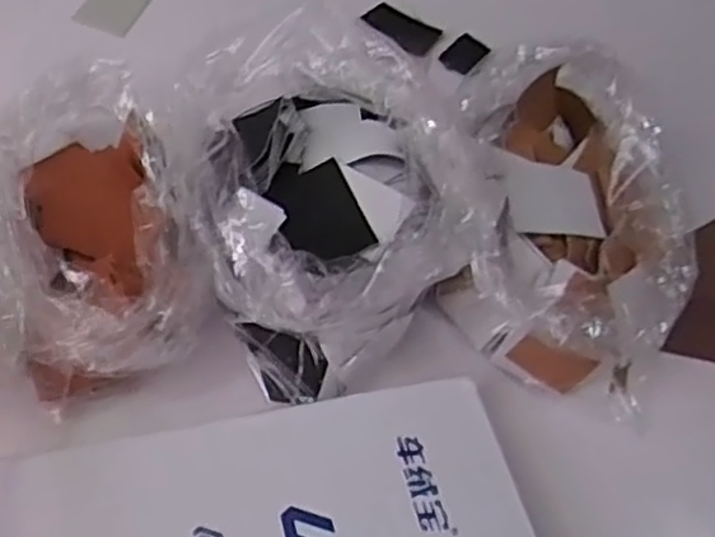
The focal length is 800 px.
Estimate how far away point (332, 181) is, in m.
0.46
